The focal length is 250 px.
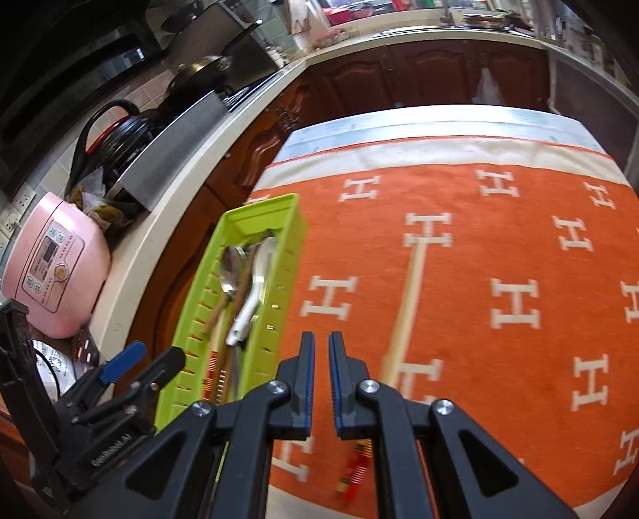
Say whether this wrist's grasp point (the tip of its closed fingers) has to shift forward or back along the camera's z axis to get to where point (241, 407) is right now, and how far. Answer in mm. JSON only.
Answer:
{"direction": "back", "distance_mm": 62}

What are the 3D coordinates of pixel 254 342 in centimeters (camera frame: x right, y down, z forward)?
(-5.3, 5.4, 18.6)

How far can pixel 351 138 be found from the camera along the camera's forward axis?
372 millimetres

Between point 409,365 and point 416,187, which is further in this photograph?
point 416,187

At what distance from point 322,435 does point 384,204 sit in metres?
0.24

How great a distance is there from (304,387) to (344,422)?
0.02 metres

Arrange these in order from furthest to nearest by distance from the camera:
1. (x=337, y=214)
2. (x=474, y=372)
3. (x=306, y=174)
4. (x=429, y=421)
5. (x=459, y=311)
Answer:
1. (x=306, y=174)
2. (x=337, y=214)
3. (x=459, y=311)
4. (x=474, y=372)
5. (x=429, y=421)

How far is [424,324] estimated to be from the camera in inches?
7.21

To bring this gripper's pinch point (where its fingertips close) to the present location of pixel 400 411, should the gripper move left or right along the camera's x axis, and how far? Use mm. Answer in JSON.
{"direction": "right", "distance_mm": 24}

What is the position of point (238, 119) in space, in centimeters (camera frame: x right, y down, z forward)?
(-18.4, -35.0, 44.7)

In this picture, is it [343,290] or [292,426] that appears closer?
[292,426]

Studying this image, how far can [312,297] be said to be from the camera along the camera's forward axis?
24.1 centimetres

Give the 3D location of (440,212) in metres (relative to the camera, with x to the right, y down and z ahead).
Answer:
(0.126, -0.066, 0.228)

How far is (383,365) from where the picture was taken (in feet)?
0.59

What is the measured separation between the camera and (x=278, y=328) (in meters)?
0.22

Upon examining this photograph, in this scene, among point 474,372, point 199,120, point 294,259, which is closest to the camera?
point 474,372

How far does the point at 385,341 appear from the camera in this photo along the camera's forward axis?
19.0 cm

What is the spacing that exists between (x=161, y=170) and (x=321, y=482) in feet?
1.66

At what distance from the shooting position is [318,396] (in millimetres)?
188

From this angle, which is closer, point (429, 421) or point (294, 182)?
point (429, 421)

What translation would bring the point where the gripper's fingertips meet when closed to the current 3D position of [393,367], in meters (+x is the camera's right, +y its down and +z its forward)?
(0.056, 0.035, 0.047)

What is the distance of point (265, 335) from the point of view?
203 millimetres

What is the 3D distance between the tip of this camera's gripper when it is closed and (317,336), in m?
0.09

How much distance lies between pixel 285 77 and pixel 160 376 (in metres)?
0.86

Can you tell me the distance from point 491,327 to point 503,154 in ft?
0.79

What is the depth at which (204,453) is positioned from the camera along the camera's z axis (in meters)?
0.05

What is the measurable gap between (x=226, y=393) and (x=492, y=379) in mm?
240
